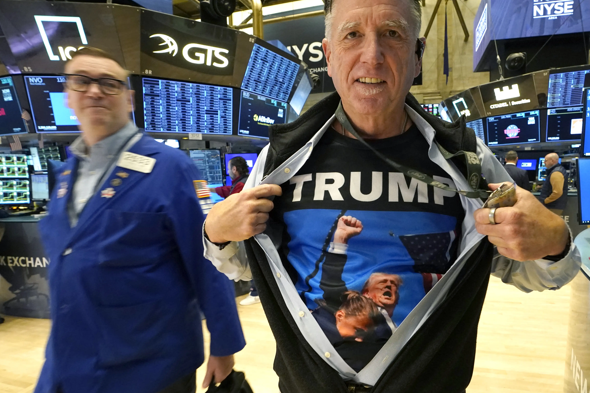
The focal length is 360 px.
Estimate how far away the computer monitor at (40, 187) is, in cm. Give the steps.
Opposite edges: (39, 173), (40, 200)
True size ~ 38.7 cm
Apparent size = sqrt((40 - 39)**2 + (200 - 173)**2) = 27 px
Distance from the camera = focal length * true size / apparent size = 360 * 38.7 / 27 = 516.0 cm
